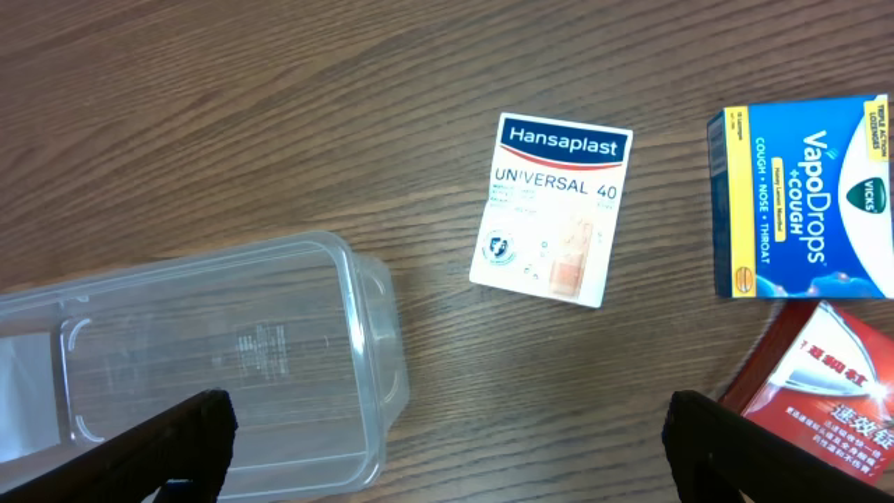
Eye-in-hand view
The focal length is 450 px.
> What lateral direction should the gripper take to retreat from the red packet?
left
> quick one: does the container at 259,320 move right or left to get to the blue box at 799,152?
right
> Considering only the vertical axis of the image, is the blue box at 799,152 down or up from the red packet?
up
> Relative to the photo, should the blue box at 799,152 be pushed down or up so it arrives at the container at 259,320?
down
